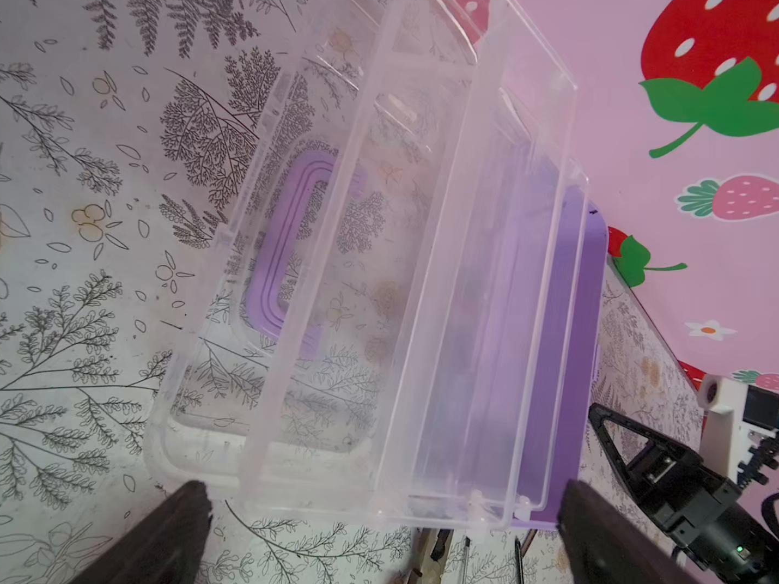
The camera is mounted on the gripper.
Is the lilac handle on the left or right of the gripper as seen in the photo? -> Left
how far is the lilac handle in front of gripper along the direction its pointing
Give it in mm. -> 210mm
